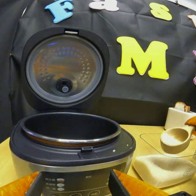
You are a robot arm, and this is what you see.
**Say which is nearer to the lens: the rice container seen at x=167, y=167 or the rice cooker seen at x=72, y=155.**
the rice cooker

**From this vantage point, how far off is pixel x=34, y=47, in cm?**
around 26.3 cm

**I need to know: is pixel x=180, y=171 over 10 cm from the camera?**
yep

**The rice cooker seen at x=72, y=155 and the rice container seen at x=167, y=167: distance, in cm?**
around 26.0 cm

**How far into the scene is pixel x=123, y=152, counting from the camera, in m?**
around 0.158 m

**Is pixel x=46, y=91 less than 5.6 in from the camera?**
nope

